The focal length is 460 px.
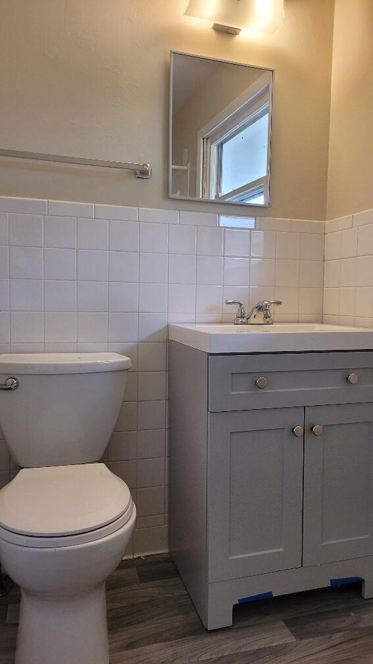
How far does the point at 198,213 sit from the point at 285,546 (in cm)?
125

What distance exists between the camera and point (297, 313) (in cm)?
204

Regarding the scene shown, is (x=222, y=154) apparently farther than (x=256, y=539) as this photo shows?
Yes

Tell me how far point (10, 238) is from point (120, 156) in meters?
0.51

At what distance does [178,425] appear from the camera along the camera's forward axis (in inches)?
67.2

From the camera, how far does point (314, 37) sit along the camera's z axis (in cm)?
197

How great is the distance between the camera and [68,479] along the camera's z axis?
1356 millimetres

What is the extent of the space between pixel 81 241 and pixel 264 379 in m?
0.85

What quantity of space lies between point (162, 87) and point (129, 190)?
41 centimetres

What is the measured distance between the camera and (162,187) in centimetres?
181

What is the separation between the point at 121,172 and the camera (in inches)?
69.1

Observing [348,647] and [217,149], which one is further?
[217,149]

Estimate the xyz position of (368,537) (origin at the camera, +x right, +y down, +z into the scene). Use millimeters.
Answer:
(613, 689, 1559)

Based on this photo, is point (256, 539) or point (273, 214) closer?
point (256, 539)

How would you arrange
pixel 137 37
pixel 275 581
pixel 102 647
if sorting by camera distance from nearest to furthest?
1. pixel 102 647
2. pixel 275 581
3. pixel 137 37

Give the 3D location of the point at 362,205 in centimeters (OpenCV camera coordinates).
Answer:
(70, -50, 183)

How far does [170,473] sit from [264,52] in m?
1.75

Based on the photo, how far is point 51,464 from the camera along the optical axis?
1.49 meters

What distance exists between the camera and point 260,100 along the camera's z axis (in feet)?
6.28

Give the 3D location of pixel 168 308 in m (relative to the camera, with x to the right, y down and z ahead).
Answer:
(-0.07, -0.09, 1.84)

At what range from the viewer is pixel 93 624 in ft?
3.96

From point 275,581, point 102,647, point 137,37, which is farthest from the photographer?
point 137,37

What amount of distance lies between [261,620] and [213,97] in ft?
6.18
